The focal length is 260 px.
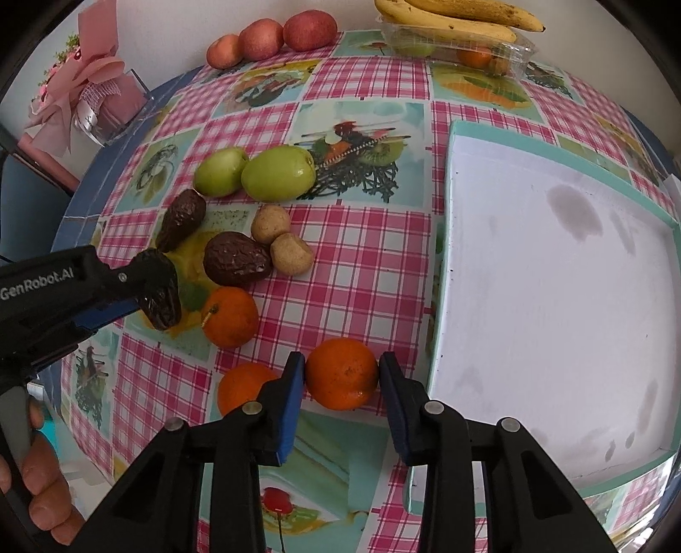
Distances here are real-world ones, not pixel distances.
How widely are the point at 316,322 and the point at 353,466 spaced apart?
8.6cm

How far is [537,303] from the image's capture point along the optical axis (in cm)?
12.2

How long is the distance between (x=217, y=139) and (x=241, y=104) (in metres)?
0.06

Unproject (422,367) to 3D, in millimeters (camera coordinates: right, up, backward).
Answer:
(44, -40, -130)

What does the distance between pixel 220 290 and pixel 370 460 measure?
126mm

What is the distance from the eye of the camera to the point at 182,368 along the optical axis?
15.4 centimetres

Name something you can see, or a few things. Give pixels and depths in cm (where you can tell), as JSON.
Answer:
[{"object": "clear plastic box", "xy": [468, 51]}, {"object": "orange", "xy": [342, 374], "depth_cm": 10.9}]

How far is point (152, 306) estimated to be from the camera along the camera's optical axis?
12.4 centimetres

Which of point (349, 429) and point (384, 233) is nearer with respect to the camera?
point (349, 429)

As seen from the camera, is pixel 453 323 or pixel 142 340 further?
pixel 142 340

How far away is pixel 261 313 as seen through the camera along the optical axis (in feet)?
0.51

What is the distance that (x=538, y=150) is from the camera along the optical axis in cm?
12.5

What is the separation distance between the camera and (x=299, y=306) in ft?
0.49

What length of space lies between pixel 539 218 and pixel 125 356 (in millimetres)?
343

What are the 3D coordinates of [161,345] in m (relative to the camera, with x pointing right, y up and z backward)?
(-0.136, -0.041, -0.163)

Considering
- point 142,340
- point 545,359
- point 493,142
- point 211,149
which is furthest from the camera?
point 211,149

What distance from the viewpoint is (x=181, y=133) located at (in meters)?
0.23

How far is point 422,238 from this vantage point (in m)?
0.15
